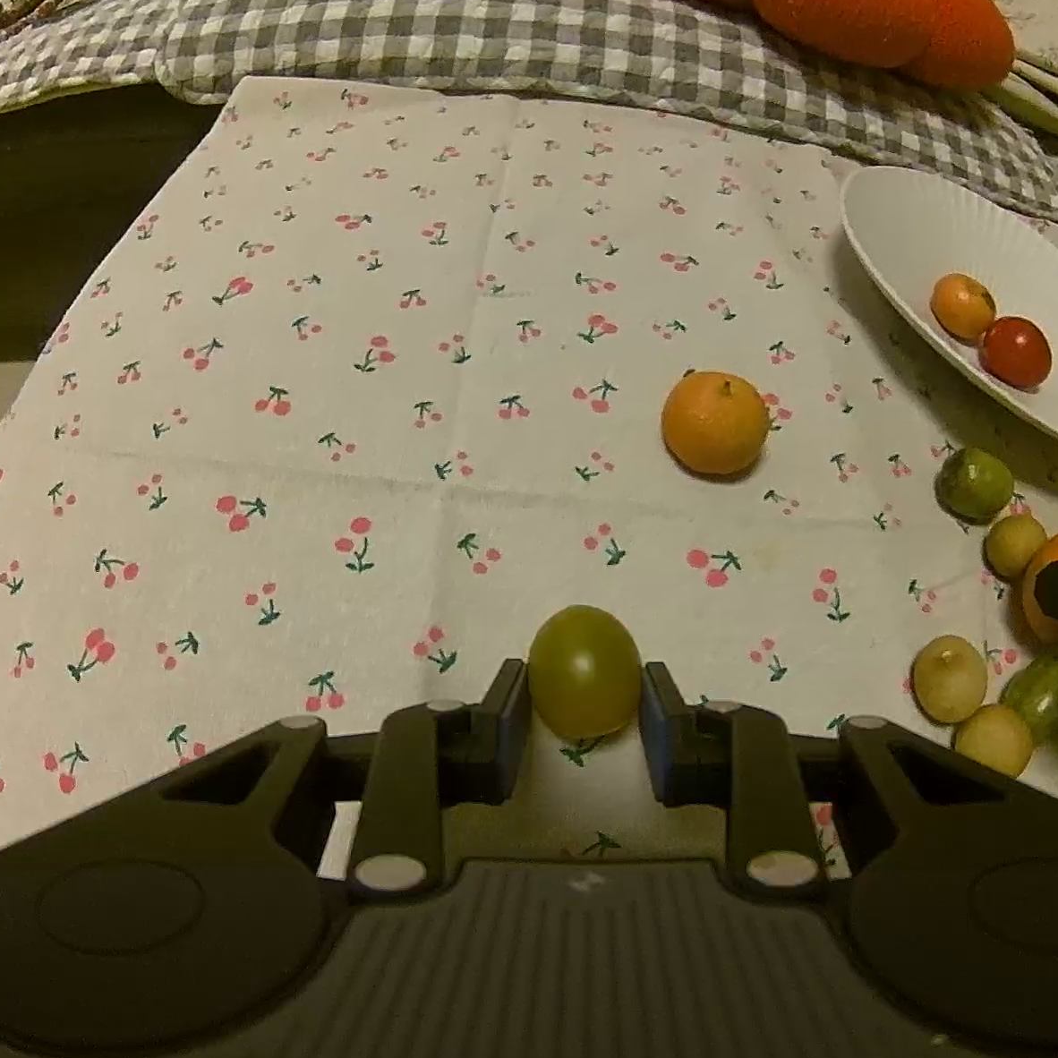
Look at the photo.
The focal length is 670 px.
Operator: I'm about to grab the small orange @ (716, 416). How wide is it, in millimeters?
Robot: roughly 35 millimeters
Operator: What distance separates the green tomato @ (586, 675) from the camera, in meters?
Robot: roughly 0.141 meters
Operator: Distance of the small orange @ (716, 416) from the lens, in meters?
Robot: roughly 0.212 meters
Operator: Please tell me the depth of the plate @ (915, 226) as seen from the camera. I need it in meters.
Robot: roughly 0.315 meters
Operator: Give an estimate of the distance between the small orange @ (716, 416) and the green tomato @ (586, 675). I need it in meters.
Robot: roughly 0.106 meters
